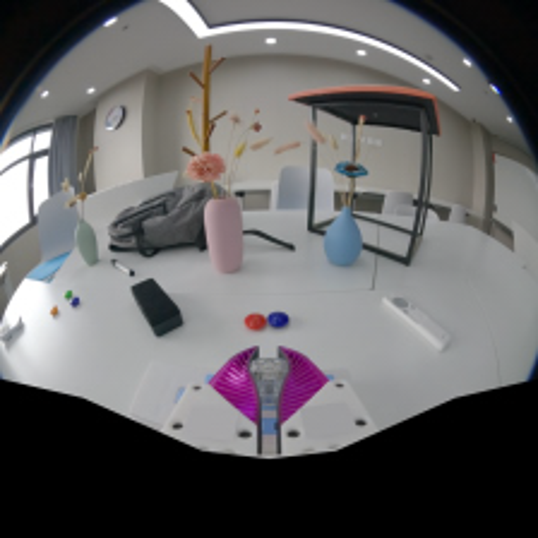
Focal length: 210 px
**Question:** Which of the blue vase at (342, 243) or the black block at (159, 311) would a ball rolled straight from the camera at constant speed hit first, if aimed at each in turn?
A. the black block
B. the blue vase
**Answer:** A. the black block

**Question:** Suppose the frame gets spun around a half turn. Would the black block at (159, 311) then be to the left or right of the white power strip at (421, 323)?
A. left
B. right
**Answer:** B. right

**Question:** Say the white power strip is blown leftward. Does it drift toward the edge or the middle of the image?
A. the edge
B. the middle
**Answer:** B. the middle

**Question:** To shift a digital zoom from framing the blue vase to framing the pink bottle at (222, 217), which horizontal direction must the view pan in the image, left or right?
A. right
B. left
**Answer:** B. left

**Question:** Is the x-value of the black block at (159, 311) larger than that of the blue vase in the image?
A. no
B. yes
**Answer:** A. no

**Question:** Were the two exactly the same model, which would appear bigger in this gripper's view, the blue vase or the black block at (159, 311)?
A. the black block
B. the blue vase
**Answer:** A. the black block

